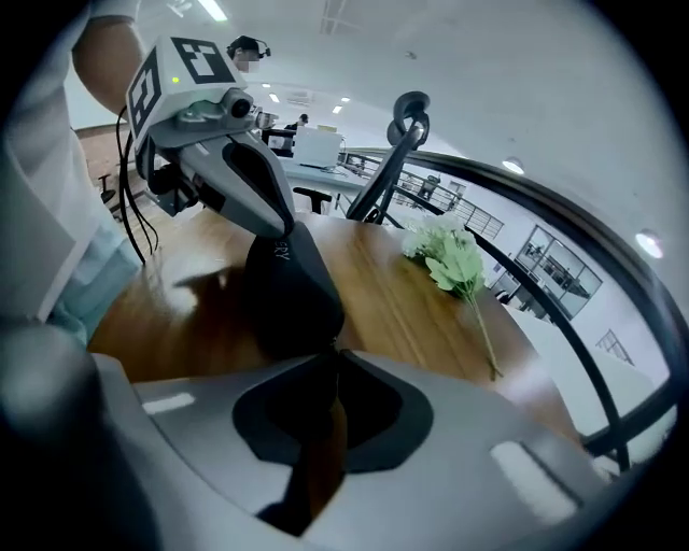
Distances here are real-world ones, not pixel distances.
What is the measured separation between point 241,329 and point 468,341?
250mm

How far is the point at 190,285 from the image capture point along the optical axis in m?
0.132

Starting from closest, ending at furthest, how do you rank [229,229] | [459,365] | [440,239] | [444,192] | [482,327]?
[459,365] < [482,327] < [229,229] < [440,239] < [444,192]

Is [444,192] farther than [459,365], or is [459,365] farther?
[444,192]

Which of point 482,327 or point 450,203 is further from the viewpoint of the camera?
point 450,203

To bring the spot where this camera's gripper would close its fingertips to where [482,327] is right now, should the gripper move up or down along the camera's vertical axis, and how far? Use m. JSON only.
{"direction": "down", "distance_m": 0.026}

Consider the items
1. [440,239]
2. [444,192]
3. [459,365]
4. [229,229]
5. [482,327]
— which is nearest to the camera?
[459,365]

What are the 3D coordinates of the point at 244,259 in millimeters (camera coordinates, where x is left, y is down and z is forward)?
(116, -14, 183)

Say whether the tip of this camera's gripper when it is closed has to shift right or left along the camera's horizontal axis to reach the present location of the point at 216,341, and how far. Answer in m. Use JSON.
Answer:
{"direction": "left", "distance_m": 0.089}

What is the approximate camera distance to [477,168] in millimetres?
395

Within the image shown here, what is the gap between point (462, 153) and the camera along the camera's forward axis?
9.464 feet

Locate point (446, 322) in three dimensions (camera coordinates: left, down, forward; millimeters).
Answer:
(-136, 66, 183)

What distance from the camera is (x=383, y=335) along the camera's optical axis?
152 mm

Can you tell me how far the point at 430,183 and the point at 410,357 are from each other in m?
4.819

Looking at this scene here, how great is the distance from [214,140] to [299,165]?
107.8 centimetres

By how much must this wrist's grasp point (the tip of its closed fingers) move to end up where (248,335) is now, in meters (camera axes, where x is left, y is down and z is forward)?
(0.068, -0.001, 0.011)

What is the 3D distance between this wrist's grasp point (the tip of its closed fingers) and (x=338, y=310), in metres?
0.027

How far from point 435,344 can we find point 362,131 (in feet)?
17.572

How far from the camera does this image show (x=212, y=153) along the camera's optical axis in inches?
3.39

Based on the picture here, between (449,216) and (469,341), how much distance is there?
0.204 m

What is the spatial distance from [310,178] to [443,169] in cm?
61.5

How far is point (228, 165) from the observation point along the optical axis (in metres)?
0.096

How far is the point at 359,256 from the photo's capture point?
0.255m

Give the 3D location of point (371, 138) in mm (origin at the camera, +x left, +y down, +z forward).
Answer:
(-898, -3760, 3816)

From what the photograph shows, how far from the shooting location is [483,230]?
13.015 ft

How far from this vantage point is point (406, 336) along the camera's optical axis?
156 mm

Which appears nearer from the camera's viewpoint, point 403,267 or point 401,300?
point 401,300
